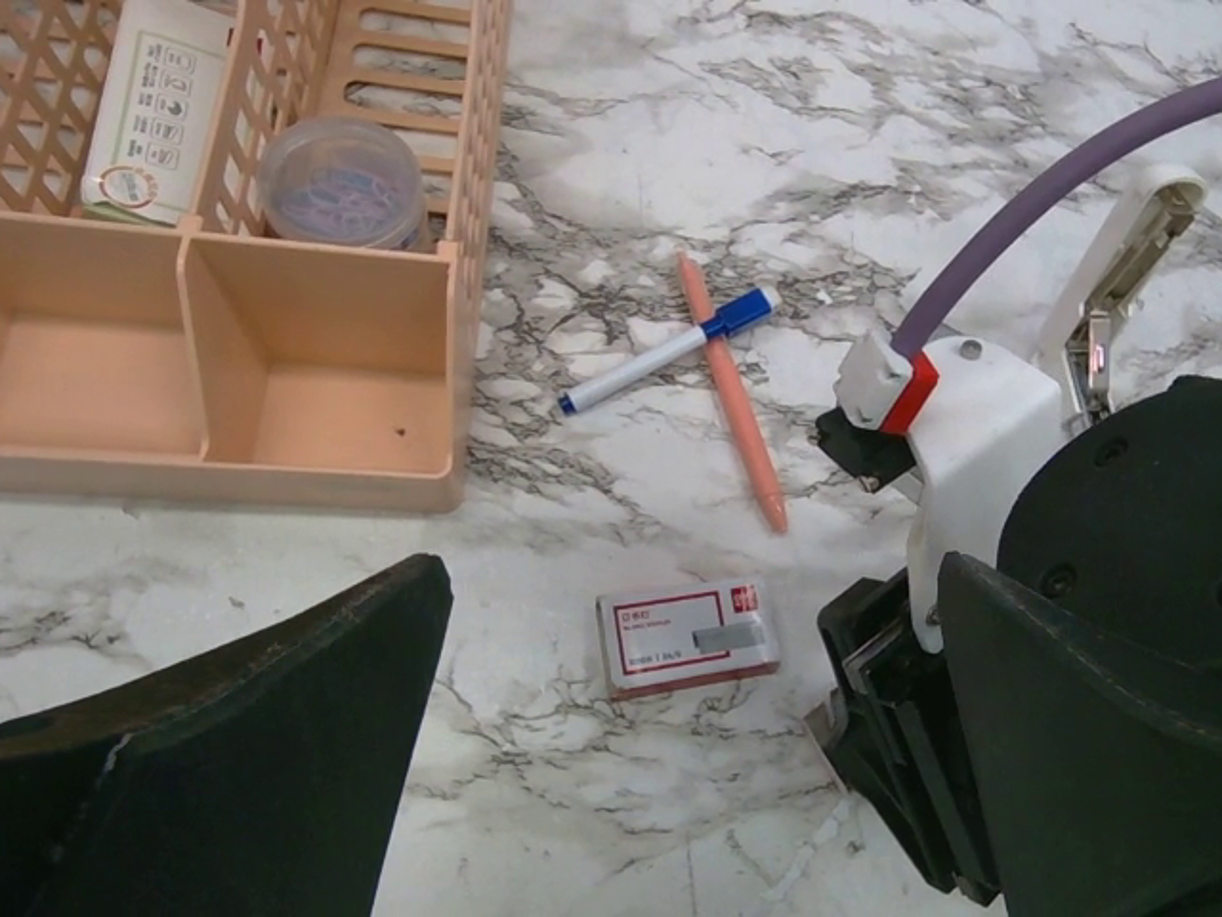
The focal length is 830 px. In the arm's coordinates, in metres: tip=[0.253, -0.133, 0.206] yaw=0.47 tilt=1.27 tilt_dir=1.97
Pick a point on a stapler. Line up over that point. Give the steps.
Stapler: pixel (1121, 249)
Where the gripper would land: (601, 702)
Error right in the picture ~ 0.203 m
Error up in the picture ~ 0.179 m
Picture right, in the arm's axes = (cos(yaw), sin(yaw)) = (cos(0.47), sin(0.47)) = (0.892, 0.453)
Picture up, in the arm's axes = (-sin(yaw), cos(yaw)) = (-0.453, 0.892)
Move = error right * picture right + error up * picture up = 0.203 * (0.892, 0.453) + 0.179 * (-0.453, 0.892) = (0.100, 0.252) m
Target = tip + move = (0.253, -0.133) + (0.100, 0.252) = (0.353, 0.119) m
Distance to move = sqrt(0.100**2 + 0.252**2) = 0.271 m
Already lined up (within 0.02 m)? 0.271 >= 0.02, so no
